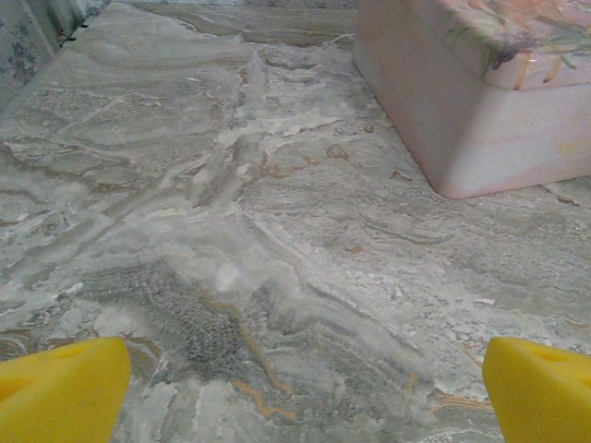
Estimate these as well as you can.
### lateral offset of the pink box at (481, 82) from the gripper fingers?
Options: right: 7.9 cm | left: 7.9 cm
right: 7.9 cm

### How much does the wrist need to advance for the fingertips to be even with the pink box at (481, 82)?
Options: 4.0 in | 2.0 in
4.0 in

